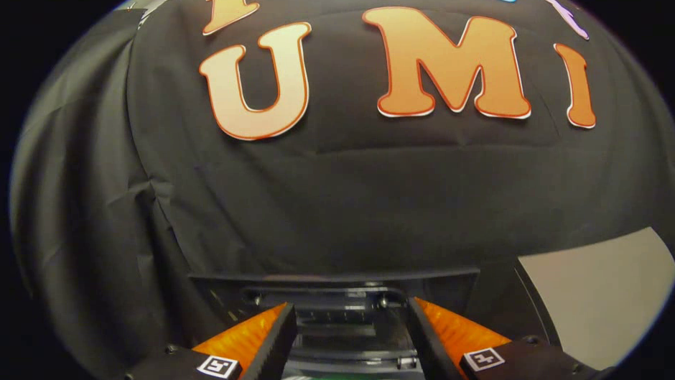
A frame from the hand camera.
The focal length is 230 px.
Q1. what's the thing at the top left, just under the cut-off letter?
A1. a cutout letter u

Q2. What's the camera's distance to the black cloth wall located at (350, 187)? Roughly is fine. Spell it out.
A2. twenty-two inches

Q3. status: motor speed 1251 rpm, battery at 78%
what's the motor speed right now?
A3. the motor speed is 1251 rpm.

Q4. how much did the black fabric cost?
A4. can't tell from a photo

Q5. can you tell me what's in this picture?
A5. a wide-angle view of colorful cutout letters on a black cloth, with two orange gripper fingers at the bottom and a pale flat surface at the lower right.

